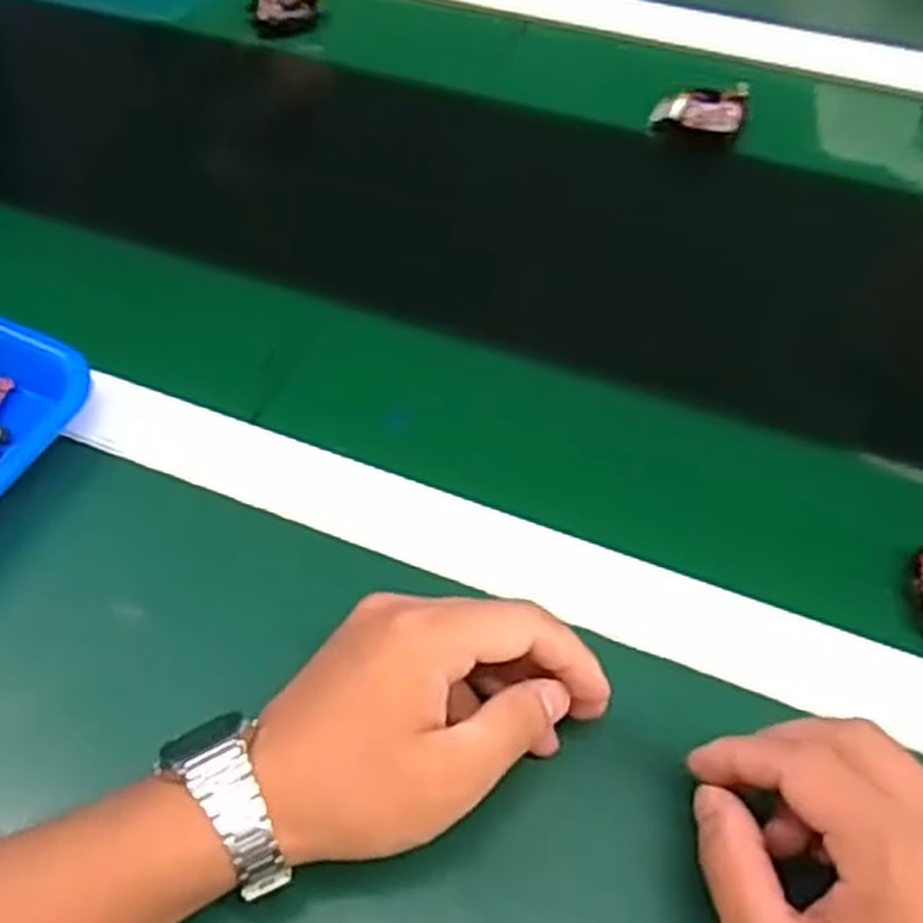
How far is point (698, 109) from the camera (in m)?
0.568
